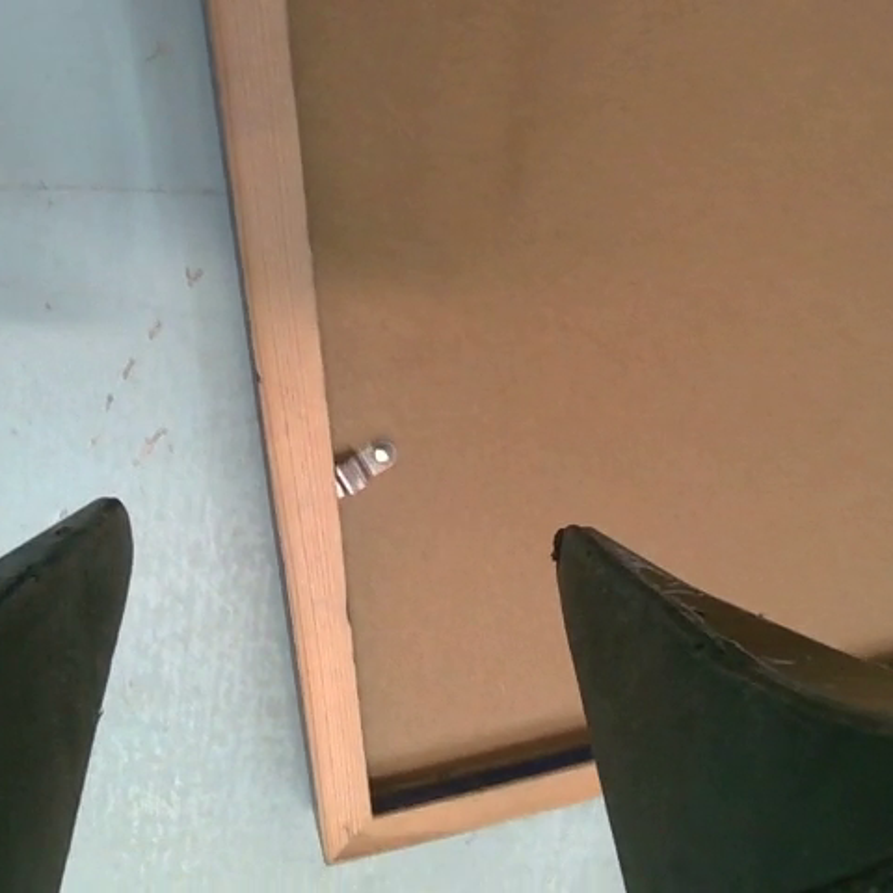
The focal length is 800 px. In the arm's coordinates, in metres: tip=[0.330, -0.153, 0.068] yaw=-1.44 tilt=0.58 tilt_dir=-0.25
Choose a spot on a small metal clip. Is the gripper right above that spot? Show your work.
Small metal clip: at (365, 464)
Spot straight below the gripper: (301, 468)
Gap right in the image ≈ 0.018 m
Gap up in the image ≈ -0.003 m
Image right, in the arm's axes = (cos(yaw), sin(yaw)) = (cos(-1.44), sin(-1.44)) = (0.130, -0.991)
Image up, in the arm's axes = (-sin(yaw), cos(yaw)) = (0.991, 0.130)
Move = gap right × image right + gap up × image up = 0.018 × (0.130, -0.991) + (-0.003) × (0.991, 0.130) = (-0.001, -0.018) m
Goal = tip + move = (0.330, -0.153) + (-0.001, -0.018) = (0.329, -0.171) m
Distance to move = √((-0.001)² + (-0.018)²) = 0.018 m
Lined up (within 0.02 m)? 0.018 < 0.02, so yes
